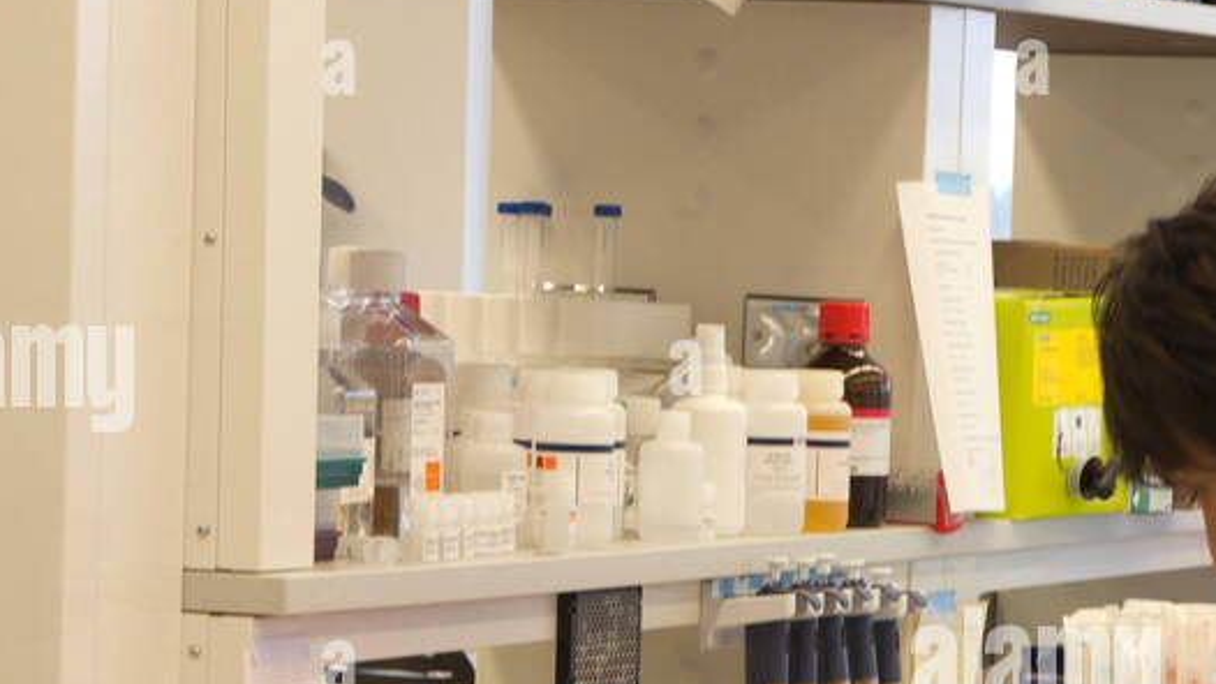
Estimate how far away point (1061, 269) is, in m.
3.213
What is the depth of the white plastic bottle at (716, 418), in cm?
251.0
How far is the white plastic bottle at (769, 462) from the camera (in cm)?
257.0
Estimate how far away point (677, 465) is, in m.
2.453
